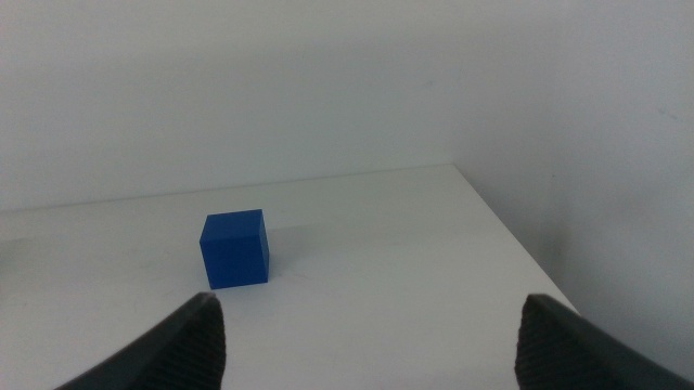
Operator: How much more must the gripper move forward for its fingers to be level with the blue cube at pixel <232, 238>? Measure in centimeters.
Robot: About 28.7 cm.
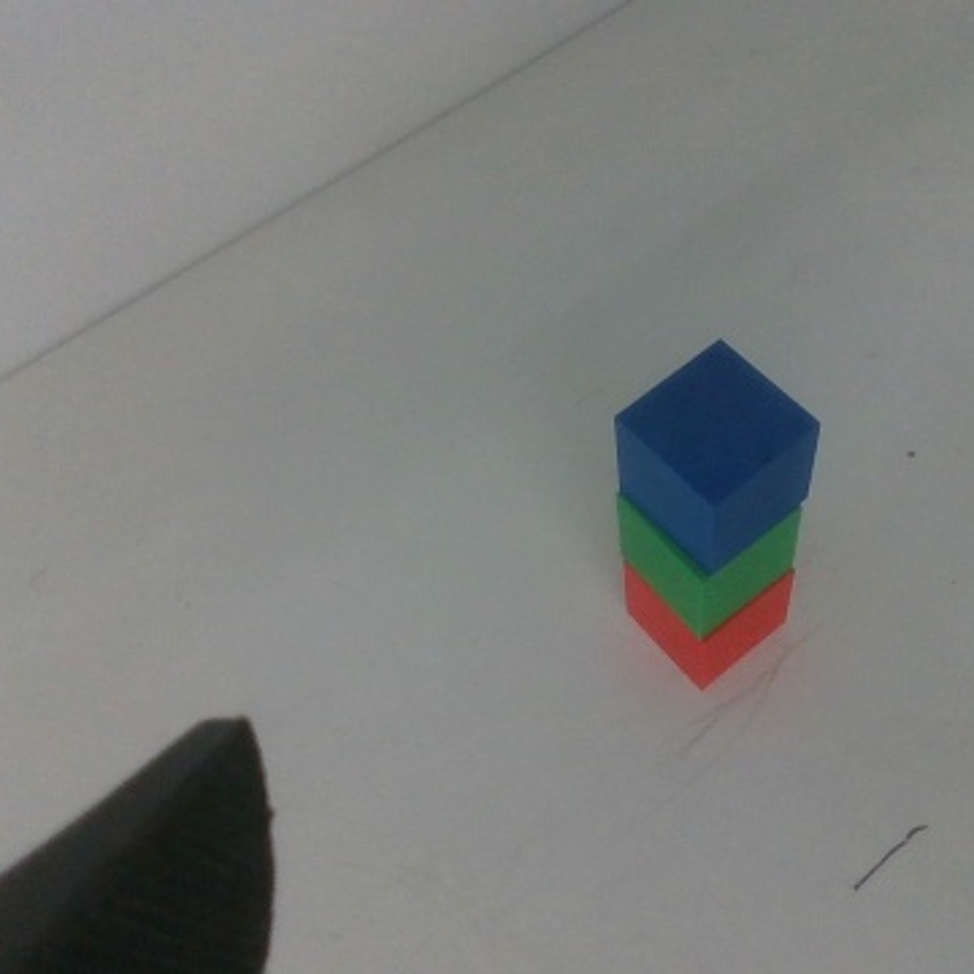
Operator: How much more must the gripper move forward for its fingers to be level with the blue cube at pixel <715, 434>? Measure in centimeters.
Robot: About 27.7 cm.
